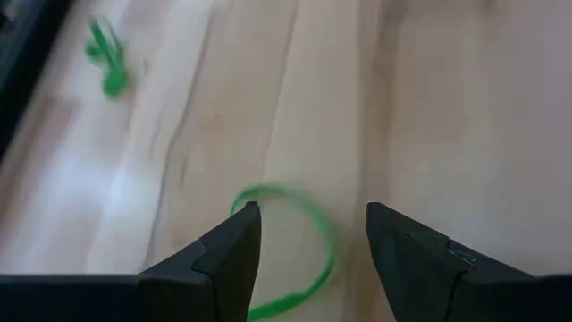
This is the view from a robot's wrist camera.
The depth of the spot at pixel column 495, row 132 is 11.4 centimetres.
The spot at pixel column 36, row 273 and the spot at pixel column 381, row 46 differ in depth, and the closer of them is the spot at pixel column 381, row 46.
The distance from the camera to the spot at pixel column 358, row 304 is 11.0 centimetres.
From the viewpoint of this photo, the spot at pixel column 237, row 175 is 14.0 centimetres away.
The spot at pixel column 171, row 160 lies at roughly 15.4 centimetres from the camera.
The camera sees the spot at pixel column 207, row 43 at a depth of 17.2 centimetres.
